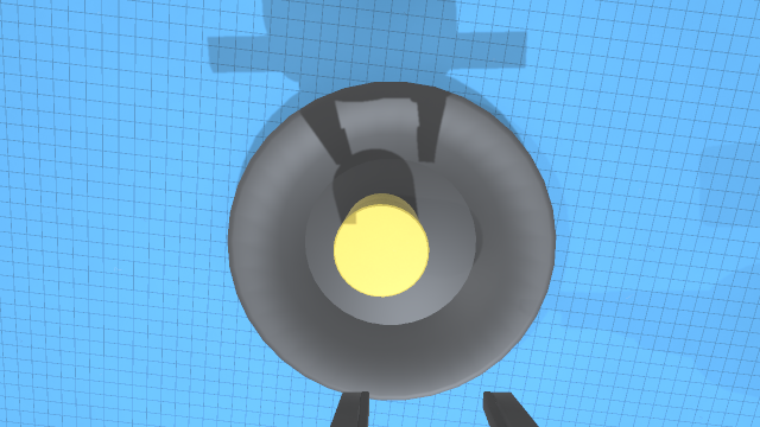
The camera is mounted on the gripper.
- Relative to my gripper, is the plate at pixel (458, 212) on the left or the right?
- Right, that's it.
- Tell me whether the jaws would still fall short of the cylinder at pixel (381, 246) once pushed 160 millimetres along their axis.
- No.
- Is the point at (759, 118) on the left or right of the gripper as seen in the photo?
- Right, as far as I can tell.
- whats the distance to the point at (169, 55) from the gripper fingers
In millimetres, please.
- Around 202 millimetres to the point at (169, 55).
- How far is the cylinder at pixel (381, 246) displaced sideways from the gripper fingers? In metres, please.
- Something like 0.012 metres to the left.
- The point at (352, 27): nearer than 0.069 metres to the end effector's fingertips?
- No.
